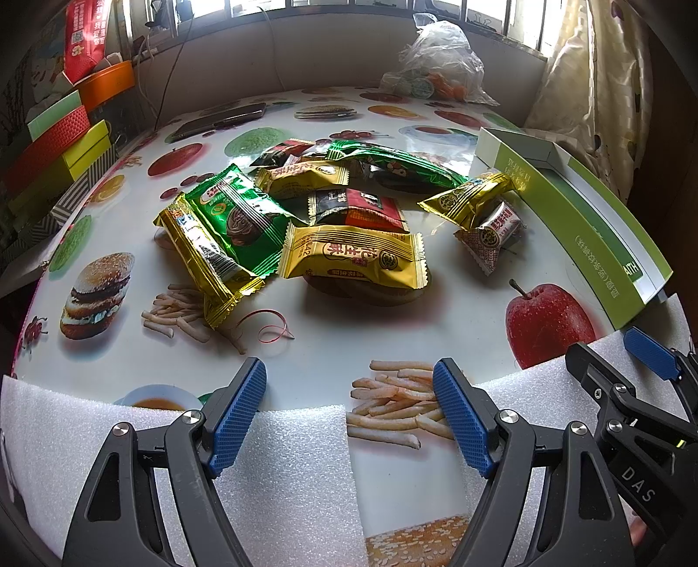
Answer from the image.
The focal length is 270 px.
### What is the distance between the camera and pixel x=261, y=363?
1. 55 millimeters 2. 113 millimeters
2. 113 millimeters

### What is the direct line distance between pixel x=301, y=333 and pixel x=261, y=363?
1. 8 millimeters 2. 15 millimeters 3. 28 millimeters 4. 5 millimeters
3. 28 millimeters

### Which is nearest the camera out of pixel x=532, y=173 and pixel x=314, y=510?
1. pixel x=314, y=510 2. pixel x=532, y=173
1. pixel x=314, y=510

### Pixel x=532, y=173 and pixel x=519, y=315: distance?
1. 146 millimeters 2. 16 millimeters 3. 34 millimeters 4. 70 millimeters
1. 146 millimeters

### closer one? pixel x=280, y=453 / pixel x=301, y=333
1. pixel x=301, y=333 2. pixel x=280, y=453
2. pixel x=280, y=453

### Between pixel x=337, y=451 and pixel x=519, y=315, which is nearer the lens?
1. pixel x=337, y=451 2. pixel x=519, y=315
1. pixel x=337, y=451

